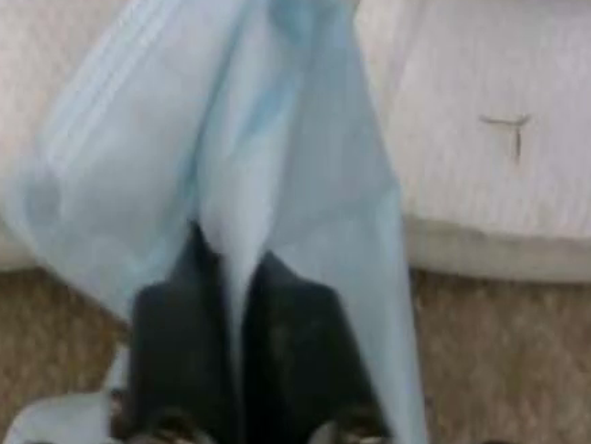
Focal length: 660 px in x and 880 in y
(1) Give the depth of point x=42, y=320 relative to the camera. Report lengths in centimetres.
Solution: ~13.4 cm.
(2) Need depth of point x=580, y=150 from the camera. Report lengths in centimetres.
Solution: ~17.9 cm.
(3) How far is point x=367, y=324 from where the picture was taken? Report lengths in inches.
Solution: ~5.8 in.
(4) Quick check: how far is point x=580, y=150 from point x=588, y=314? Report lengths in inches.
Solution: ~1.3 in.
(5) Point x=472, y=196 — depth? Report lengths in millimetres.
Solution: ~168 mm.
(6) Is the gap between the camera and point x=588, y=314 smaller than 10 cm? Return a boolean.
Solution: False
